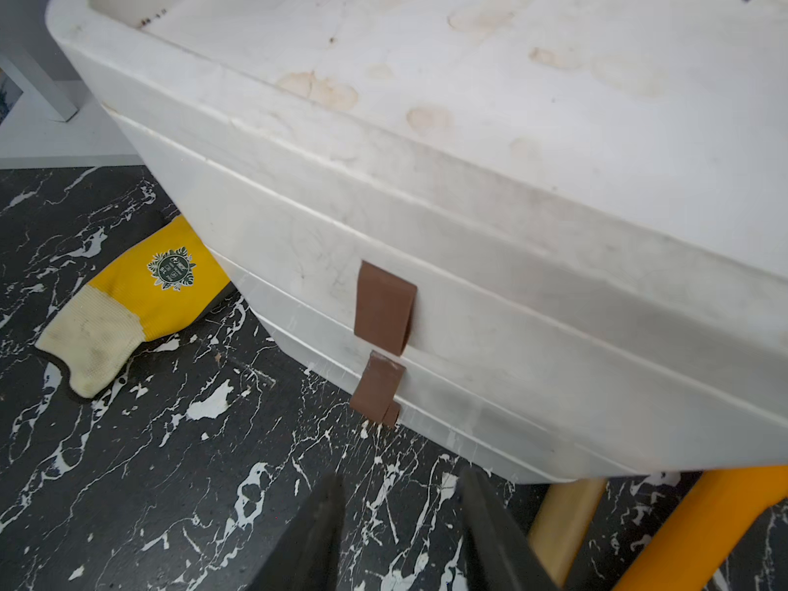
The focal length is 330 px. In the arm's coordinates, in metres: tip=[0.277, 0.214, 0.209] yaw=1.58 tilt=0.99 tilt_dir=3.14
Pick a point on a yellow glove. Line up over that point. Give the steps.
Yellow glove: at (165, 281)
Spot straight below the gripper: (404, 502)
Error right in the image ≈ -0.234 m
Error up in the image ≈ 0.170 m
Image right, in the arm's axes = (cos(yaw), sin(yaw)) = (cos(1.58), sin(1.58)) = (-0.009, 1.000)
Image up, in the arm's axes = (-sin(yaw), cos(yaw)) = (-1.000, -0.009)
Move = error right × image right + error up × image up = -0.234 × (-0.009, 1.000) + 0.170 × (-1.000, -0.009) = (-0.168, -0.236) m
New position = tip + move = (0.277, 0.214) + (-0.168, -0.236) = (0.109, -0.022) m
Length of the move = √((-0.168)² + (-0.236)²) = 0.290 m
Lined up already (within 0.02 m)? 0.290 ≥ 0.02, so no
